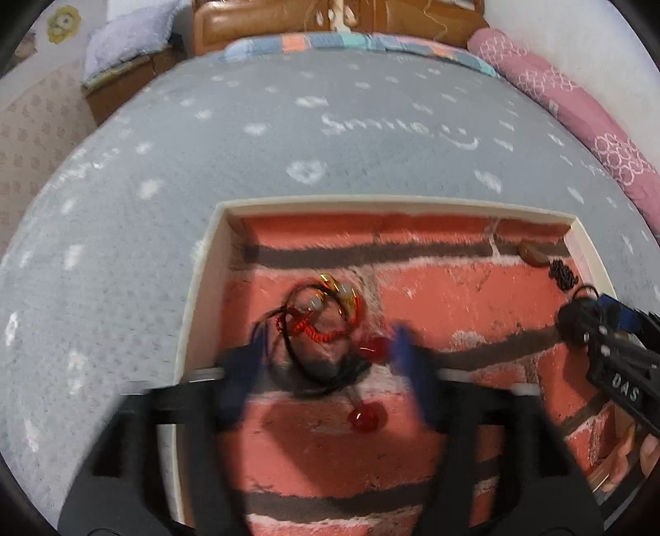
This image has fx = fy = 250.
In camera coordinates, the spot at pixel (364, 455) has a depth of 0.103 m.
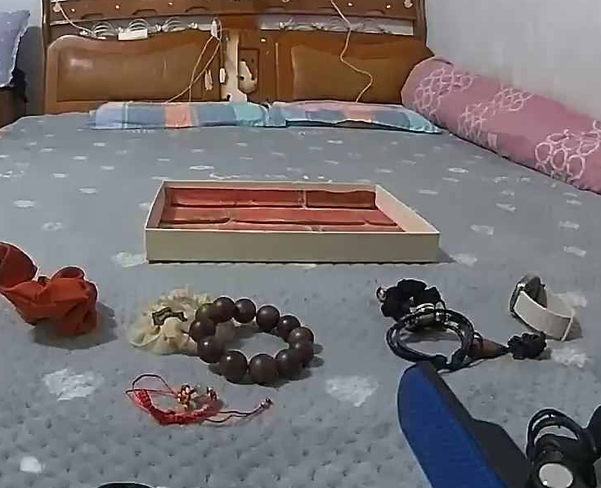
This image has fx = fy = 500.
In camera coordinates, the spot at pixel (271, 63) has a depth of 2.113 m.
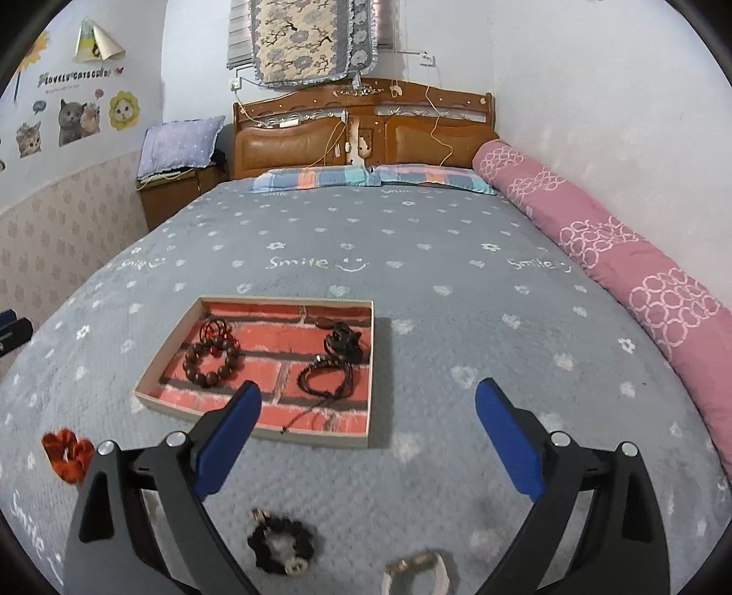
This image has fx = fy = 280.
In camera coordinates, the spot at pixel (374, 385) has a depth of 0.364 m.
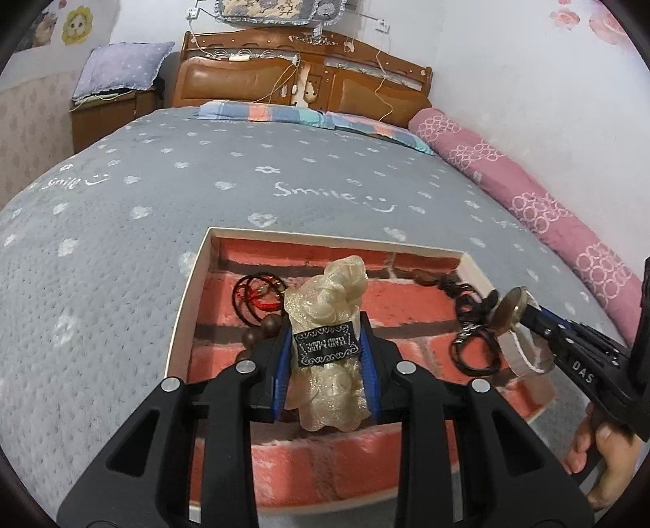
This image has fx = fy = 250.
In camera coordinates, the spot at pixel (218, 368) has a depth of 0.160 m.
